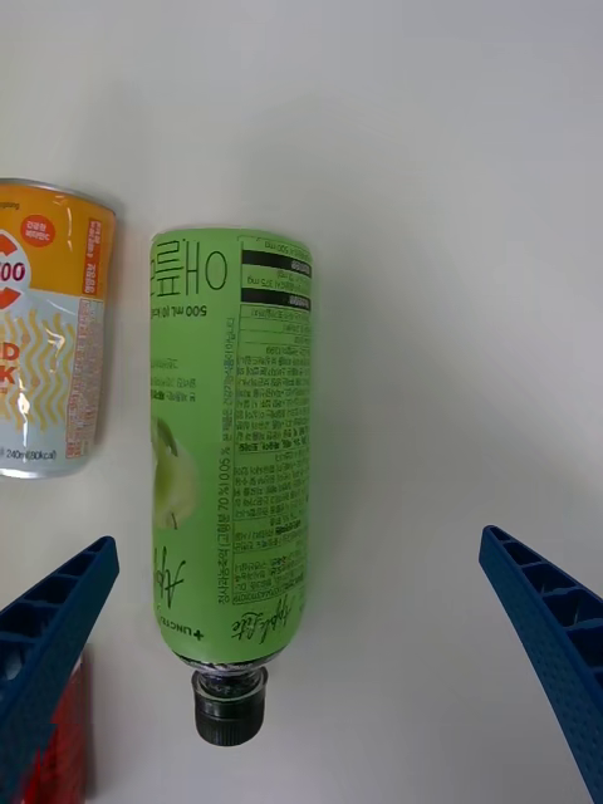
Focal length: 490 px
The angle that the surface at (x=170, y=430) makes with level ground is 14 degrees.
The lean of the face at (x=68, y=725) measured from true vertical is 7 degrees.
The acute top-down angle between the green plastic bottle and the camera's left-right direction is 89 degrees.
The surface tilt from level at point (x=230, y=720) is 29 degrees.
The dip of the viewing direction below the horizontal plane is 70 degrees.
